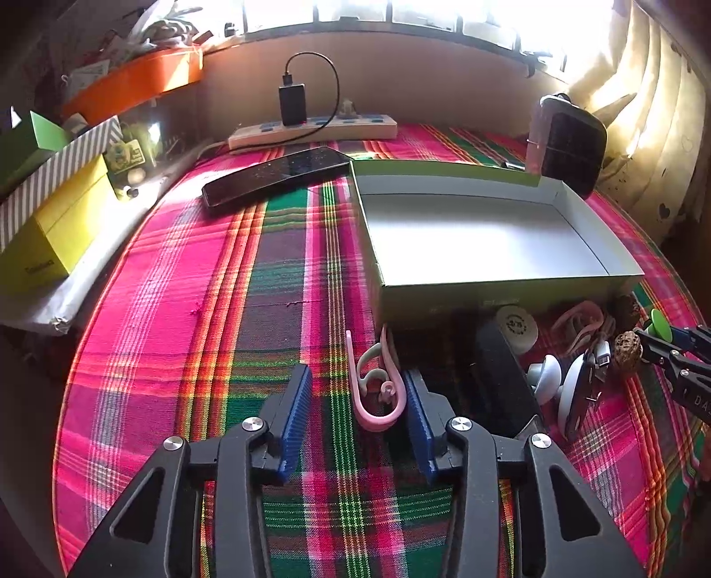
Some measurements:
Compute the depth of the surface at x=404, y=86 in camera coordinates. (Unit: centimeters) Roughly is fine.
40 cm
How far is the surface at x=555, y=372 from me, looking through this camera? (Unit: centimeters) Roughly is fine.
10 cm
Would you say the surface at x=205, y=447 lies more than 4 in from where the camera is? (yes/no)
No
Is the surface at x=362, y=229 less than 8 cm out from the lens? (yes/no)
No
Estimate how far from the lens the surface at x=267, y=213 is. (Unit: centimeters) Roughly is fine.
22 cm
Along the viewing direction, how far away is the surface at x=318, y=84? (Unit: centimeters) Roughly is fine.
39 cm
